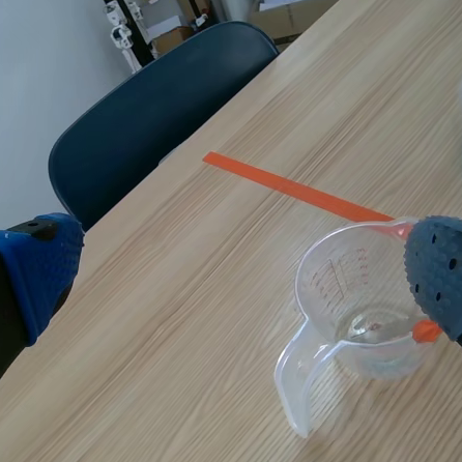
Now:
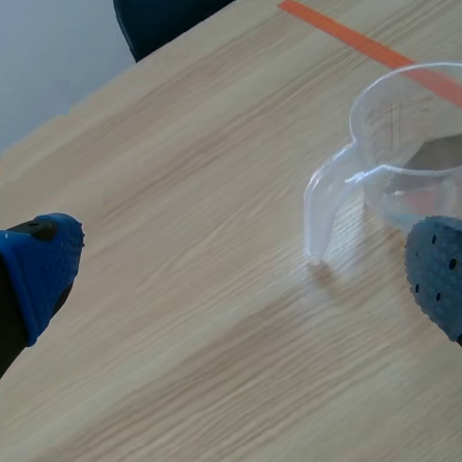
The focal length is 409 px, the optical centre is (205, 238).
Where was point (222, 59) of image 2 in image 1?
[162, 220]
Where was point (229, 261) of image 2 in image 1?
[216, 447]
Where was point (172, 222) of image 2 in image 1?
[147, 410]
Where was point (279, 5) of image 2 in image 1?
[204, 159]
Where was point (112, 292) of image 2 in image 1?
out of view
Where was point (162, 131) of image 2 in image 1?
[118, 305]
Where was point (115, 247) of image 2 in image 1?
[92, 452]
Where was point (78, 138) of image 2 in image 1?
hidden
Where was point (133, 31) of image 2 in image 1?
[73, 204]
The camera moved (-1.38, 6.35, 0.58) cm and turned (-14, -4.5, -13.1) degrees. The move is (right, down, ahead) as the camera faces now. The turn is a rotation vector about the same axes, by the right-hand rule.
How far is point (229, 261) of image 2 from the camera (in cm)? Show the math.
Match in image 1: (216, 447)
Lens distortion: small
Without the rotation = (216, 447) rotated by (14, 4.5, 13.1) degrees = (213, 335)
Disparity in y = 335 − 261 = 74 px
Pixels from centre = 335 − 238 = 97 px
Depth = (focal length × move down − pixels from centre × move ahead) ÷ disparity = (409 × 6.35 − 97 × 0.58) ÷ 74 = (2597.15 − 56.26) ÷ 74 = 2540.89 ÷ 74 = 34.3 cm
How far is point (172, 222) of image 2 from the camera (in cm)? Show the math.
Match in image 1: (147, 410)
Lens distortion: small
Without the rotation = (147, 410) rotated by (14, 4.5, 13.1) degrees = (158, 289)
Disparity in y = 289 − 222 = 67 px
Pixels from centre = 289 − 238 = 51 px
Depth = (focal length × move down − pixels from centre × move ahead) ÷ disparity = (409 × 6.35 − 51 × 0.58) ÷ 67 = (2597.15 − 29.58) ÷ 67 = 2567.57 ÷ 67 = 38.3 cm
